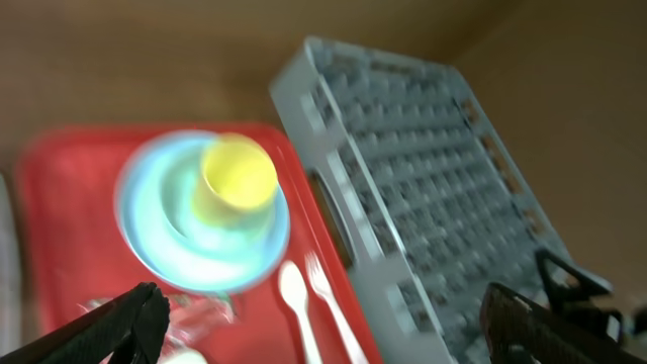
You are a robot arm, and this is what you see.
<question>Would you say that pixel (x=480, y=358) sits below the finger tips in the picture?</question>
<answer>Yes.</answer>
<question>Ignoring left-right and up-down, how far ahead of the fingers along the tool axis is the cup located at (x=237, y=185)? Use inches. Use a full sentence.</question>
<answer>The approach depth from the fingertips to the cup located at (x=237, y=185) is about 8.3 inches.</answer>
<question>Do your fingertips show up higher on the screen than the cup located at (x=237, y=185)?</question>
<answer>No.</answer>
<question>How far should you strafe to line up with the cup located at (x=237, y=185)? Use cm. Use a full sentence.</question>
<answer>The lateral move that lines the hand up with the cup located at (x=237, y=185) is 8.4 centimeters to the left.</answer>
